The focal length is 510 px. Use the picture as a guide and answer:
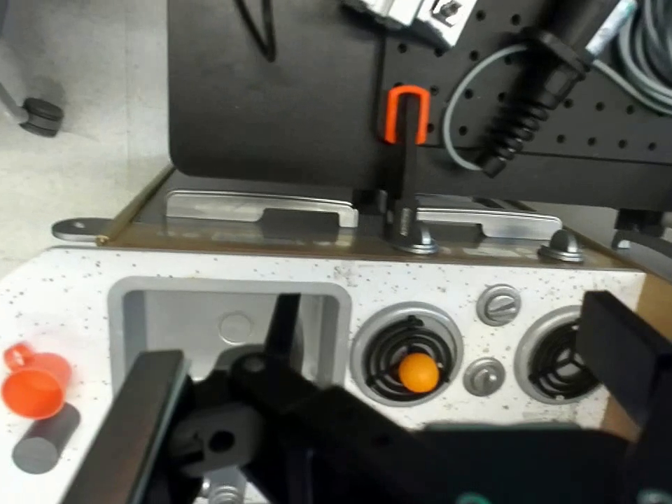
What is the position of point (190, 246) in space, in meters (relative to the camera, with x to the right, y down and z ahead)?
(-0.148, -0.005, 0.530)

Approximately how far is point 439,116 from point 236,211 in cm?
34.1

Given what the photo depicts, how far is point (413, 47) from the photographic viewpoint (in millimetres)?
338

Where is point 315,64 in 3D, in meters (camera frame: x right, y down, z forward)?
(-0.014, -0.125, 0.343)

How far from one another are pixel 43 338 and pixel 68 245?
10.4 centimetres

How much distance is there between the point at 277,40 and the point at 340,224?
13.19 inches

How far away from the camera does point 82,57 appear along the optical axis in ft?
3.164

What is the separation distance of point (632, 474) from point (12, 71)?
115.1 centimetres

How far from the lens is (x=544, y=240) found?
0.677m

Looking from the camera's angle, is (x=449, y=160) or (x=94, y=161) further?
(x=94, y=161)

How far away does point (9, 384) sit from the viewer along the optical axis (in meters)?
0.505

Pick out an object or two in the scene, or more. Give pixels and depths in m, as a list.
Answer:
- orange cup (36, 385): 0.510 m

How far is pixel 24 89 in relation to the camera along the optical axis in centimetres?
97.4

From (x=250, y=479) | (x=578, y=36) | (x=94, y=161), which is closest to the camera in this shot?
(x=250, y=479)

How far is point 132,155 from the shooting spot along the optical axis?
1027 mm

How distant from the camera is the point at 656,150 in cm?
37.7

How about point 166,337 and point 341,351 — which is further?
point 166,337

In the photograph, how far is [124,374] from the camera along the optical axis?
0.552m
